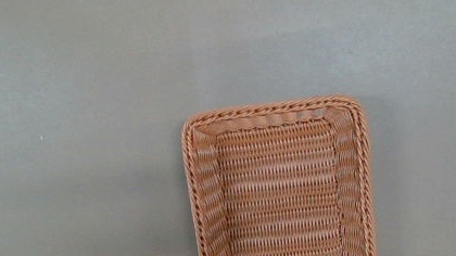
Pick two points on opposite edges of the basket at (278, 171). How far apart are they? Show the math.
Actual size ≈ 24.0 cm
Opposite edges: (196, 232), (371, 211)
Apparent size = √((371 − 196)² + (232 − 211)²) = 176 px
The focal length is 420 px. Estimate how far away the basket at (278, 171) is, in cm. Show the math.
Distance = focal length × actual size ÷ apparent size = 420 × 24.0 ÷ 176 = 57.3 cm
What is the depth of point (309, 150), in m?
0.605
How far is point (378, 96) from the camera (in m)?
0.590
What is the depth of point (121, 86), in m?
0.599
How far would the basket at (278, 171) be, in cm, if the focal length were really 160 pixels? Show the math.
Distance = focal length × actual size ÷ apparent size = 160 × 24.0 ÷ 176 = 21.8 cm
